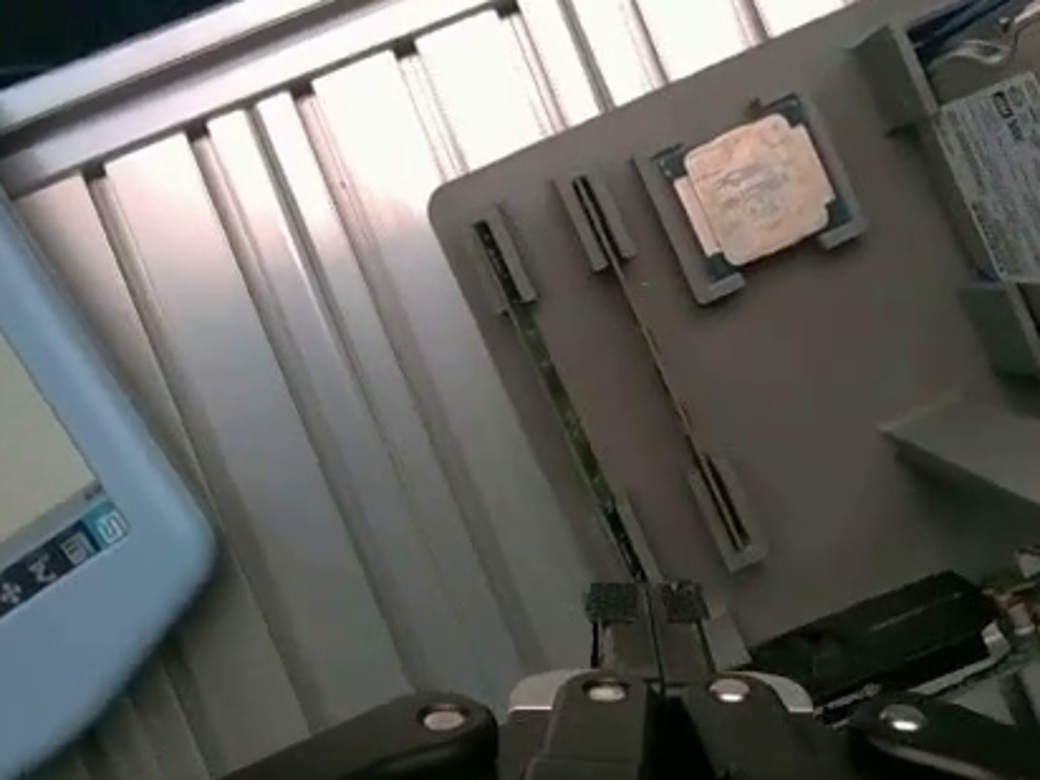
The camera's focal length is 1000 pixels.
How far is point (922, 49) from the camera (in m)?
0.324
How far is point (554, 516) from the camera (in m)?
0.356
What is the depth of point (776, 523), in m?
0.351
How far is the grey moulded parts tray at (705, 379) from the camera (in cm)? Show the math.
Actual size ~ 16.8 cm
Opposite edges: (538, 455), (967, 265)
Size in the image = sqrt((967 - 538)**2 + (455 - 265)**2) = 469 px
Depth = focal length * actual size / size in the image = 1000 * 16.8 / 469 = 35.8 cm
